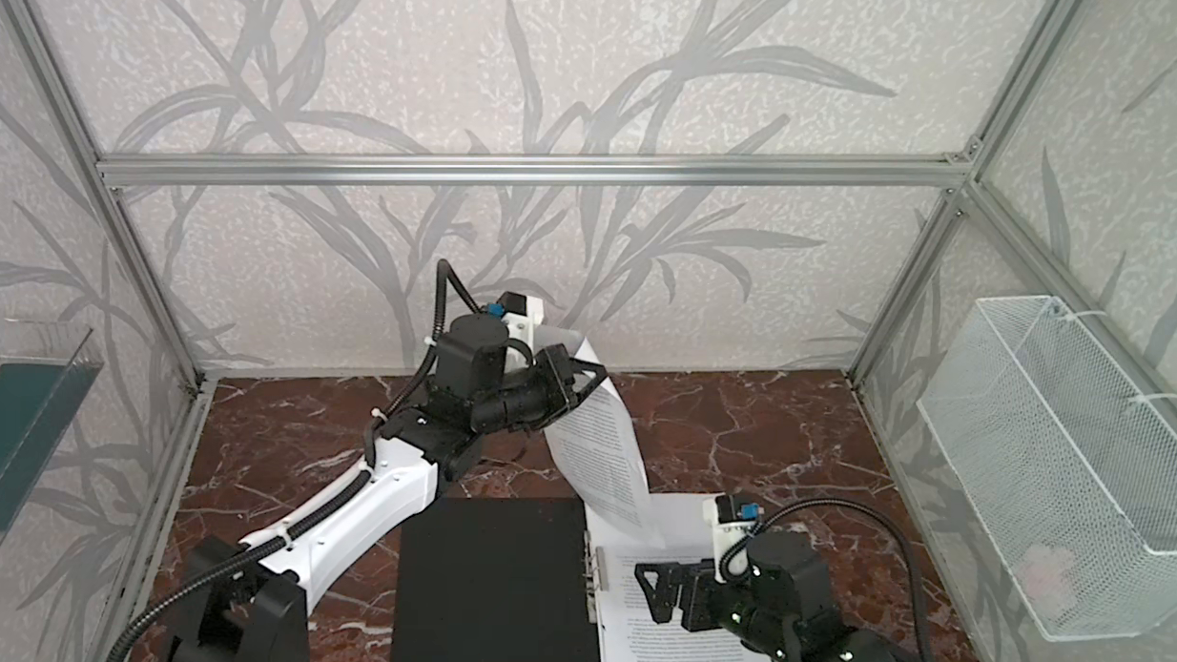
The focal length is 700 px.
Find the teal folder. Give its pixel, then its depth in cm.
(532, 634), 93.0 cm
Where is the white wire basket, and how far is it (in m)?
(1142, 543), 0.601 m
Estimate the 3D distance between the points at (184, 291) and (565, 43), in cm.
69.2
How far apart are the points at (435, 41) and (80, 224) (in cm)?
54.1
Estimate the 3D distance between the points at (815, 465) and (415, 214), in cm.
74.0
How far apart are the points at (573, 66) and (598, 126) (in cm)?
8.8
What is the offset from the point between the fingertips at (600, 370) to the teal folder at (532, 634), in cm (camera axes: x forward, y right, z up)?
12.1, -7.2, -33.9
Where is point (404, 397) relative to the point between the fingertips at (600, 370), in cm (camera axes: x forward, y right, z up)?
-12.0, -21.0, -3.7
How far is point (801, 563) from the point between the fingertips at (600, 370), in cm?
30.7
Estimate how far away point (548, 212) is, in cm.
104.6
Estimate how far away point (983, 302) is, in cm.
80.8
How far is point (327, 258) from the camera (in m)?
1.098
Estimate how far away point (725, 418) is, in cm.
118.4
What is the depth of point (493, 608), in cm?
95.9
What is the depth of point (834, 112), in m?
0.931
